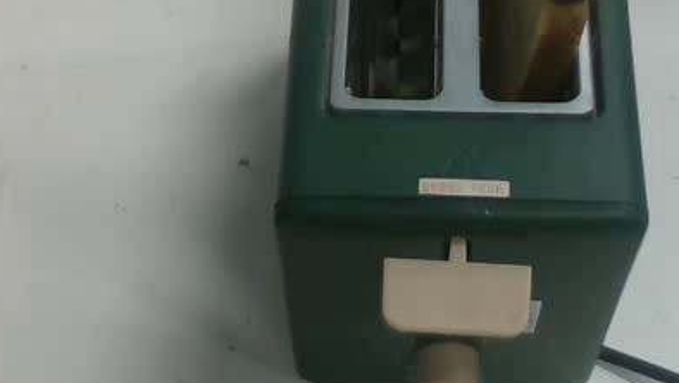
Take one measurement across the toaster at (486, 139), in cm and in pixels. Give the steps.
Physical span ≈ 12.3 cm
Edge pixels: (285, 139), (640, 139)
Span in the image = 640 − 285 = 355 px
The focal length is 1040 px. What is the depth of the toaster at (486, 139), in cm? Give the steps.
Distance from the camera = focal length × physical span / span in the image = 1040 × 12.3 / 355 = 36.0 cm
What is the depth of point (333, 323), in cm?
42.2
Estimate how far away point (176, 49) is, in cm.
58.6
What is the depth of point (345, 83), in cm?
37.4
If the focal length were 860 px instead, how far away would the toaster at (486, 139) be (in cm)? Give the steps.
Distance from the camera = focal length × physical span / span in the image = 860 × 12.3 / 355 = 29.8 cm
